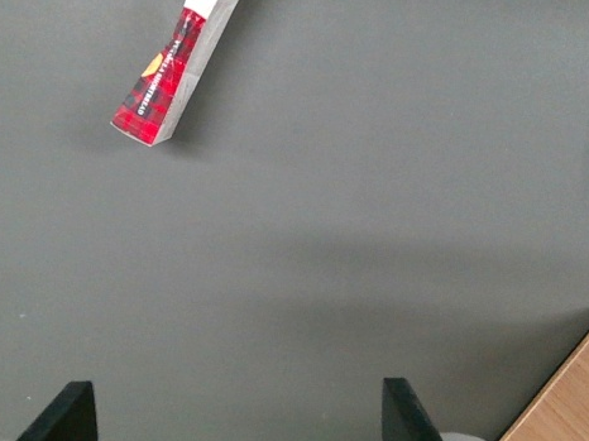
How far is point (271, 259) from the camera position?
547 millimetres

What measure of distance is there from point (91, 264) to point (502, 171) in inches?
18.24

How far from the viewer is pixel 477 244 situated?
55.2cm

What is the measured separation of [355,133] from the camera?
51.9 centimetres

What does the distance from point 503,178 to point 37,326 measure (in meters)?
0.55

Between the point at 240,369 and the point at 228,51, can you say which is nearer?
the point at 228,51

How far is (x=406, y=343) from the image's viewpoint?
1.889 feet

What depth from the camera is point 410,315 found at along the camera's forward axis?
1.864 ft

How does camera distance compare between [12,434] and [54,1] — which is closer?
[54,1]

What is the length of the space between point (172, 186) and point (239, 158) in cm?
7.9

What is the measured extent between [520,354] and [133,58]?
1.790 feet

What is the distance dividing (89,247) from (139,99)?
211mm

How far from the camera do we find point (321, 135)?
51.8 cm

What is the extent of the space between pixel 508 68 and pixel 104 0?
0.41m

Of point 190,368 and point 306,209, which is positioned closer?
point 306,209

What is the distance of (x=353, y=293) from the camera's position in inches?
22.04

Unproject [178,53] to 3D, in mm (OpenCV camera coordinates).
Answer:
(-96, -138, 404)

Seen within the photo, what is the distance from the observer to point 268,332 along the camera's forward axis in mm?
567

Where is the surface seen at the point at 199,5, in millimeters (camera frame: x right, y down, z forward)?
(-79, -178, 404)

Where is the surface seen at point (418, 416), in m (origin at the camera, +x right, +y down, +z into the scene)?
(0.031, 0.049, 0.122)

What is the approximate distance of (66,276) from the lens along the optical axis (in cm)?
54.4
